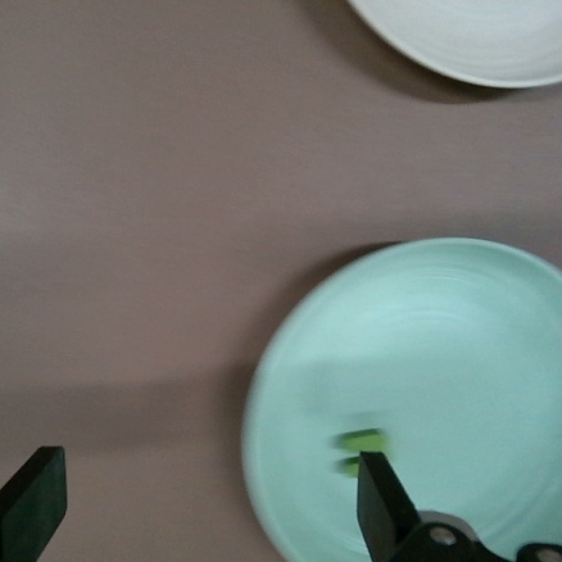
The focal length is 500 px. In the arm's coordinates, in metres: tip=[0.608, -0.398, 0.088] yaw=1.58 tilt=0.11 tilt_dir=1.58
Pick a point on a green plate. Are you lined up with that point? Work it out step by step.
Green plate: pixel (454, 354)
Spot straight below the gripper: (204, 392)
Error right in the image: about 0.131 m
Error up in the image: about 0.016 m
Image right, in the arm's axes = (cos(yaw), sin(yaw)) = (cos(1.58), sin(1.58)) = (-0.009, 1.000)
Image up, in the arm's axes = (-sin(yaw), cos(yaw)) = (-1.000, -0.009)
Move = error right * image right + error up * image up = 0.131 * (-0.009, 1.000) + 0.016 * (-1.000, -0.009) = (-0.017, 0.131) m
New position = tip + move = (0.608, -0.398) + (-0.017, 0.131) = (0.591, -0.267) m
Distance to move = sqrt((-0.017)^2 + 0.131^2) = 0.132 m
Lined up (within 0.02 m)? 0.132 >= 0.02, so no
